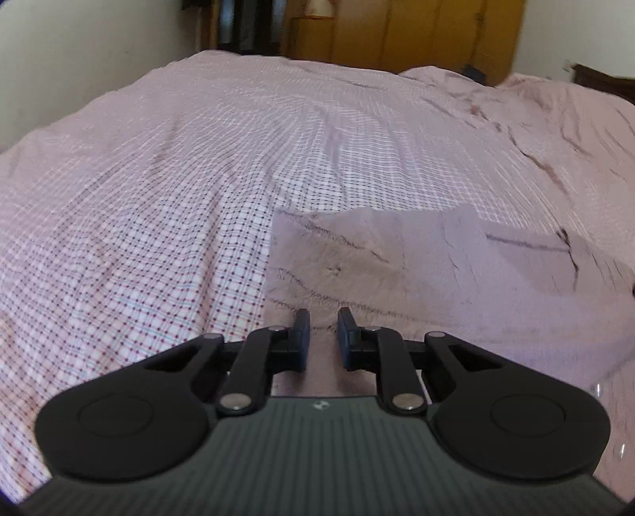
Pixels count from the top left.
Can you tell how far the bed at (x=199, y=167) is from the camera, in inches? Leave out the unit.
11.3
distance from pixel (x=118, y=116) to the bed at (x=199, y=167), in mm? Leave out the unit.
309
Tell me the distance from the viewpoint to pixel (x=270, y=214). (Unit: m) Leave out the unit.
0.245
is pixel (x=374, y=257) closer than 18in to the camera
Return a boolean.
true
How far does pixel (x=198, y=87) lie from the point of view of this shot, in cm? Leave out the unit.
54.4
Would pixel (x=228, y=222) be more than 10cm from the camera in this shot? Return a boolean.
true
